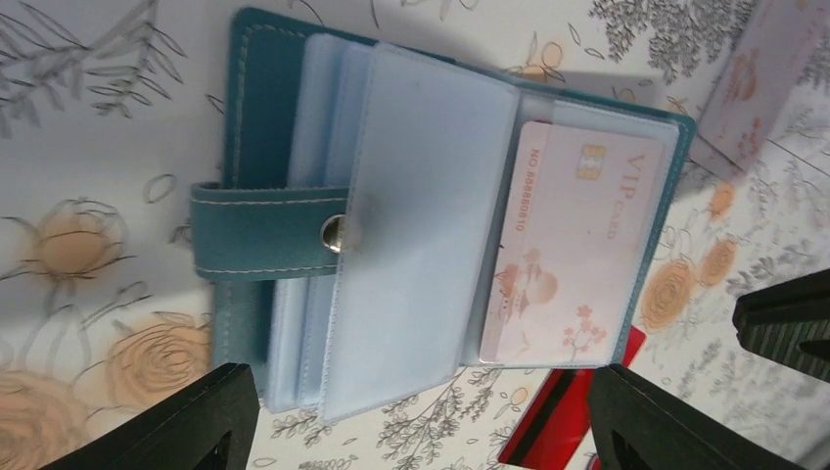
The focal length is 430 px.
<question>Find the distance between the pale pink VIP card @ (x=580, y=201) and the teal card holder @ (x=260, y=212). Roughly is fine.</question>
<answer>11 centimeters</answer>
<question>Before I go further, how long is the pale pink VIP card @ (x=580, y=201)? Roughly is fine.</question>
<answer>9 centimeters</answer>
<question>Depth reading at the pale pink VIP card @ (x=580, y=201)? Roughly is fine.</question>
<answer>15 centimeters</answer>
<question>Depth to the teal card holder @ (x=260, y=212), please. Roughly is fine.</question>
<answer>9 centimeters</answer>
